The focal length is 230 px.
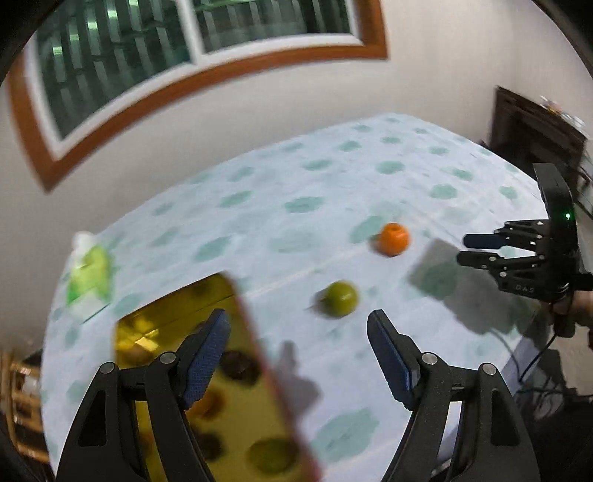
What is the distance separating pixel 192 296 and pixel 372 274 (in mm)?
214

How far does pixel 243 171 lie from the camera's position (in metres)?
0.503

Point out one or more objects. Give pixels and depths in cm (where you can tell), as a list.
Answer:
- dark cabinet [534, 129]
- gold tray [167, 319]: 24.5 cm
- orange [393, 239]: 25.9 cm
- green fruit [340, 298]: 21.8 cm
- green tissue pack [89, 274]

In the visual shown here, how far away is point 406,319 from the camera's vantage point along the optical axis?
21.6 cm

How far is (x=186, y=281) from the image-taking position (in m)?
0.303

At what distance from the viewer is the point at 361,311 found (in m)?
0.234

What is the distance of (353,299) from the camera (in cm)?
21.8

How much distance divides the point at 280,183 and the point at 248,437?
412mm

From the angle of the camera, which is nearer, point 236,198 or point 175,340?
point 175,340

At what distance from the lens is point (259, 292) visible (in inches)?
10.73

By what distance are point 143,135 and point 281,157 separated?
50.8 centimetres

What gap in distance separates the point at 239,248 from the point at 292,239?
0.079 metres

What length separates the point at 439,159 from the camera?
0.425 meters

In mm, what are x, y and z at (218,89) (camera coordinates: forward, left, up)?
(585, 264, 538)

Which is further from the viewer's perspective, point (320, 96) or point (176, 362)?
point (320, 96)

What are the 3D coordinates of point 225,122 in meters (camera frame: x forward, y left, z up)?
(0.670, 0.250, 0.442)

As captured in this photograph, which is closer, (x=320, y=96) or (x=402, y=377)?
(x=402, y=377)

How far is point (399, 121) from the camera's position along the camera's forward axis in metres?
0.622
